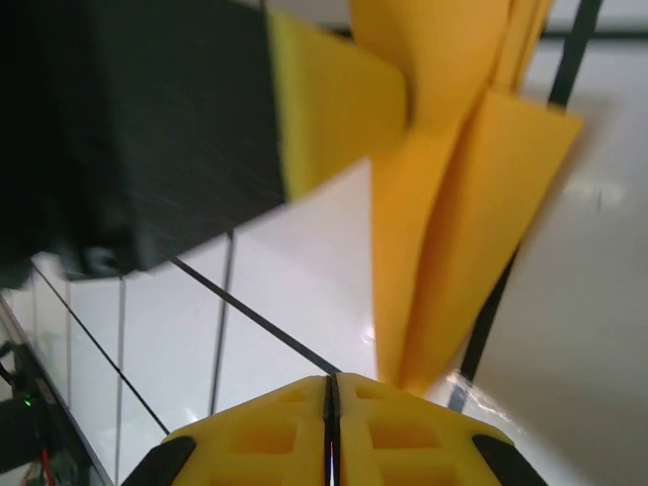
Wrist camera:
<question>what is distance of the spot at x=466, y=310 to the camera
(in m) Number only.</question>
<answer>0.096</answer>
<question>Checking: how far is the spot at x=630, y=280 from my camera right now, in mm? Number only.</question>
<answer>75</answer>
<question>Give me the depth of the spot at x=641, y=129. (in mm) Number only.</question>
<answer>72</answer>
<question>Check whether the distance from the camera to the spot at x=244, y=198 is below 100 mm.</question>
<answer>yes</answer>
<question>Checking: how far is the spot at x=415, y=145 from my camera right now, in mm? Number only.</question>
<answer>99</answer>
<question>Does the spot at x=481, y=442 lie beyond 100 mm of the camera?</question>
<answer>no</answer>
